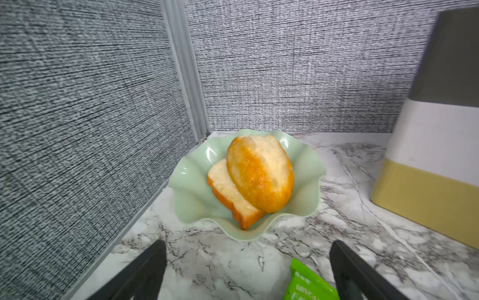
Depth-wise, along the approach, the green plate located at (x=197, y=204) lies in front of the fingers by 11 cm.
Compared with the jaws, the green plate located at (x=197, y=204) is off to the left.
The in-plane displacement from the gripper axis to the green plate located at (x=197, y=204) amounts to 6 cm left and 7 cm down.
